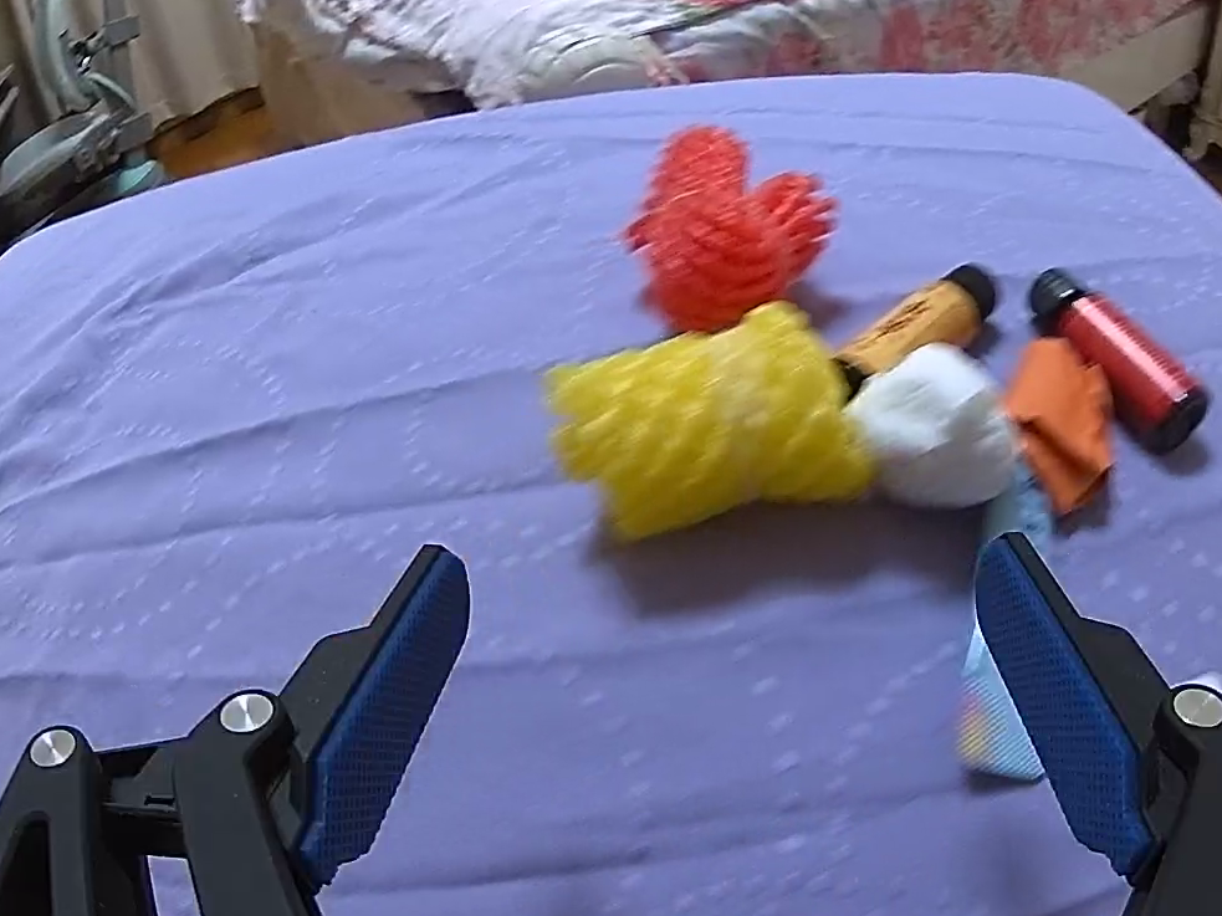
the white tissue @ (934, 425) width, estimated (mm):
32
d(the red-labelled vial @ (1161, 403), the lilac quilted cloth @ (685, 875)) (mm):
174
